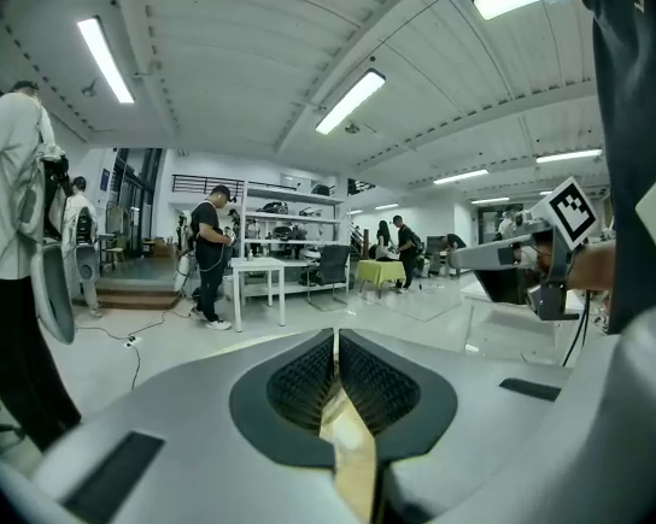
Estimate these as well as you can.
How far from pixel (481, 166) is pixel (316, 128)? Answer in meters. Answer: 3.871 meters
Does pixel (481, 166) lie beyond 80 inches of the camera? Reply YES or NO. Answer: YES
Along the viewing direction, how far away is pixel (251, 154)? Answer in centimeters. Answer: 316.2 centimeters
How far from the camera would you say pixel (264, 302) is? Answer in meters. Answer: 2.949 meters
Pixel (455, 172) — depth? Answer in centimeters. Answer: 373.6 centimeters
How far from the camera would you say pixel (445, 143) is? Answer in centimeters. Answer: 257.0 centimeters
